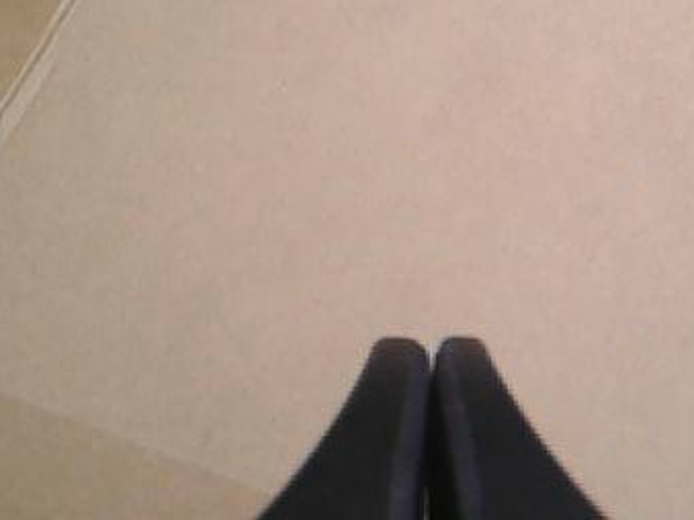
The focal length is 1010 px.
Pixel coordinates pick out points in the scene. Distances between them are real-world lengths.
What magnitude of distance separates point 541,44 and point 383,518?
0.316 metres

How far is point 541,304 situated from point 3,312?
17.3 cm

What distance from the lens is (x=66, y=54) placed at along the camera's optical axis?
0.370 metres

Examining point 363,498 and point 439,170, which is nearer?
point 363,498

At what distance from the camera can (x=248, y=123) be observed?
0.360 metres

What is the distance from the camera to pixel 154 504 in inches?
12.33

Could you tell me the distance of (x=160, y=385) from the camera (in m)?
0.328

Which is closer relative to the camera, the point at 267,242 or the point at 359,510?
the point at 359,510

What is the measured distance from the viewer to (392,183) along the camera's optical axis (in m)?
0.352

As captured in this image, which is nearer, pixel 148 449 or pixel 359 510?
pixel 359 510

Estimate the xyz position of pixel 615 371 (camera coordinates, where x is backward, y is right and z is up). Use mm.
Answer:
(-328, 87, -36)

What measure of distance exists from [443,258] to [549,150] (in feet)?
0.190

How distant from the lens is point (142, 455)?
0.319m

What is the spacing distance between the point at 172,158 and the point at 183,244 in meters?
0.032

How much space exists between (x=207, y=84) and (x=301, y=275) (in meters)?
0.081

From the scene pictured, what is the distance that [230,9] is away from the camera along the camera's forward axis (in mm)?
377

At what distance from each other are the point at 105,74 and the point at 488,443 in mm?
302

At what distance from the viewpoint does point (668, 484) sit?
315 millimetres

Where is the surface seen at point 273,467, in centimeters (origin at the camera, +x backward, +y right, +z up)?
(-31.7, -2.2, -6.2)

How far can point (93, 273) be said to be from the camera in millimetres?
341

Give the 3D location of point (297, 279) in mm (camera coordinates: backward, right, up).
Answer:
(-340, -16, -6)
